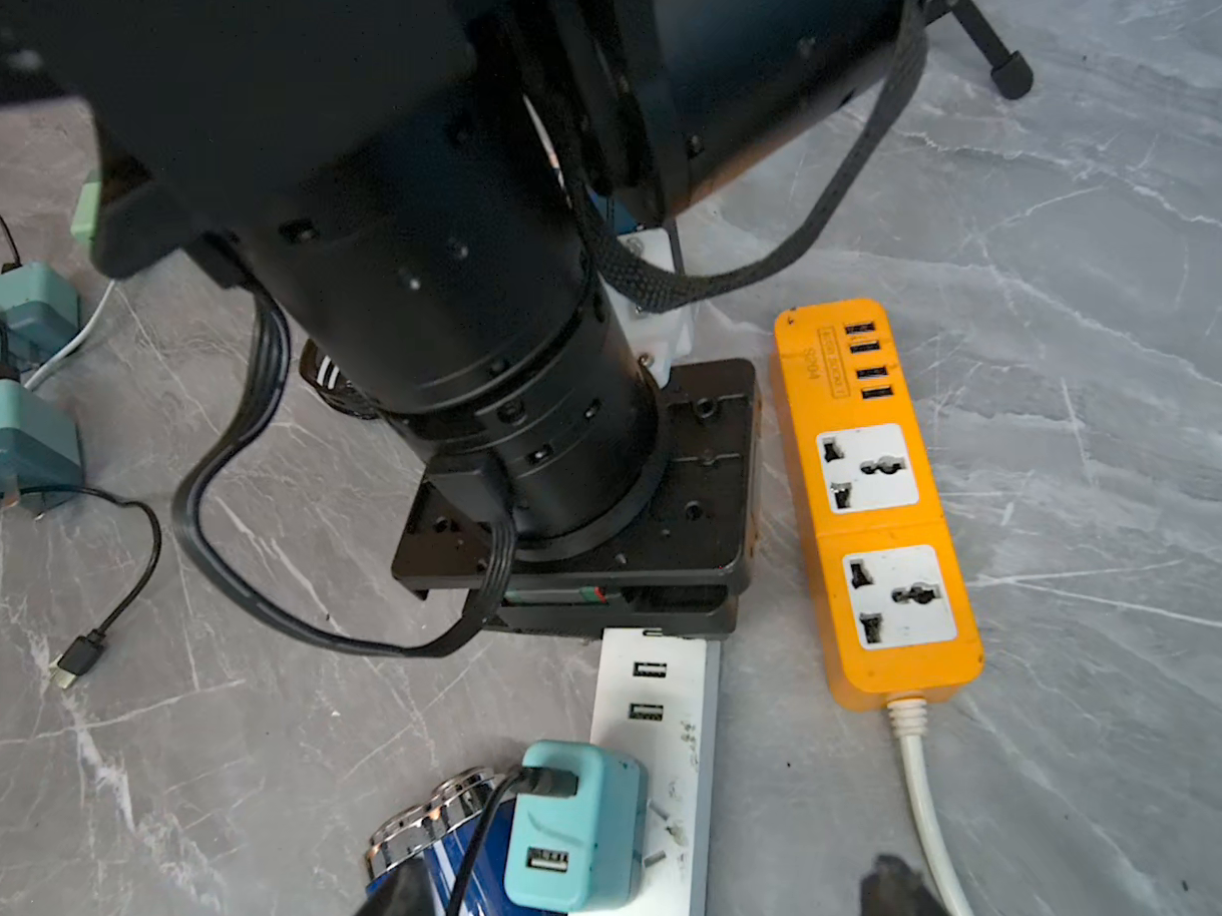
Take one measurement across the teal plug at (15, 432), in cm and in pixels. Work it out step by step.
Real span ≈ 5.0 cm
Edges: (11, 381), (21, 488)
Span in pixels = √((21 - 11)² + (488 - 381)²) = 107 px
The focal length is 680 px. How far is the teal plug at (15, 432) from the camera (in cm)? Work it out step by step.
Depth = focal length · real span / span in pixels = 680 · 5.0 / 107 = 31.8 cm
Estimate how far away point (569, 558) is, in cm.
17.2
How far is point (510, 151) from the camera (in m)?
0.110
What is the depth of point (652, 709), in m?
0.242
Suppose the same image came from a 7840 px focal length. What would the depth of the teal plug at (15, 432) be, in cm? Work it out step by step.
Depth = focal length · real span / span in pixels = 7840 · 5.0 / 107 = 366.4 cm
